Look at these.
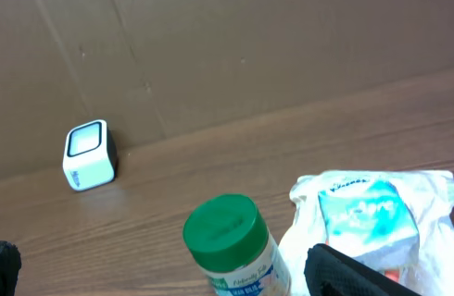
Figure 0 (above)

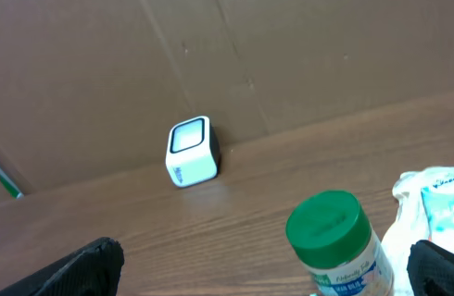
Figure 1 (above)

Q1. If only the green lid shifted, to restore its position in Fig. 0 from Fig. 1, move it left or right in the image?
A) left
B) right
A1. A)

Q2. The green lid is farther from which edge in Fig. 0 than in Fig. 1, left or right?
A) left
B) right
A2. B)

